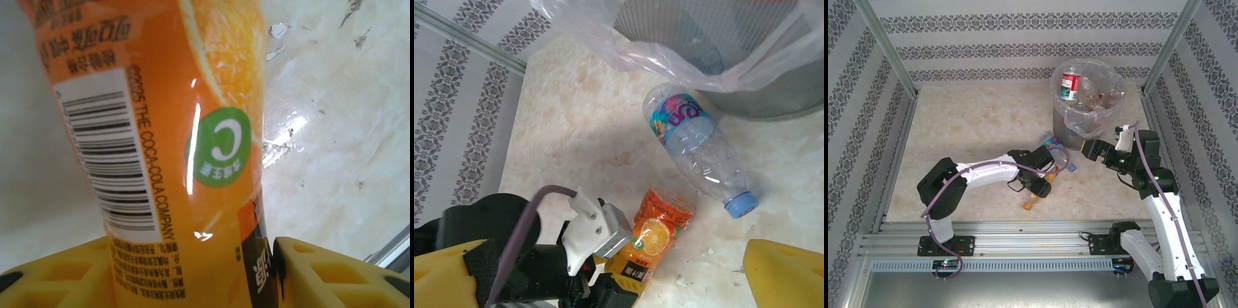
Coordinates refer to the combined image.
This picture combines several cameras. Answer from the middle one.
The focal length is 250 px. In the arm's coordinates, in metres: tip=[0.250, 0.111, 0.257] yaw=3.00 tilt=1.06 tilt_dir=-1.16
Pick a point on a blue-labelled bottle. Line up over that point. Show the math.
Blue-labelled bottle: at (696, 138)
Going straight down, the gripper lands at: (779, 255)
Offset right in the image ≈ -0.047 m
Offset up in the image ≈ 0.129 m
Image right, in the arm's axes = (cos(yaw), sin(yaw)) = (cos(3.00), sin(3.00)) = (-0.990, 0.141)
Image up, in the arm's axes = (-sin(yaw), cos(yaw)) = (-0.141, -0.990)
Move = offset right · image right + offset up · image up = -0.047 · (-0.990, 0.141) + 0.129 · (-0.141, -0.990) = (0.028, -0.134) m
Target = tip + move = (0.250, 0.111) + (0.028, -0.134) = (0.278, -0.023) m
Length of the move = √(0.028² + (-0.134)²) = 0.137 m
Lined up before the move (within 0.02 m)? 0.137 ≥ 0.02, so no
